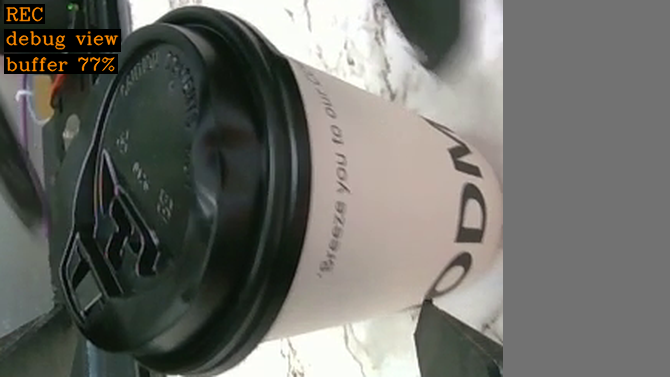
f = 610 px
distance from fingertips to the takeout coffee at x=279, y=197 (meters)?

The fingertips are 0.042 m from the takeout coffee at x=279, y=197.

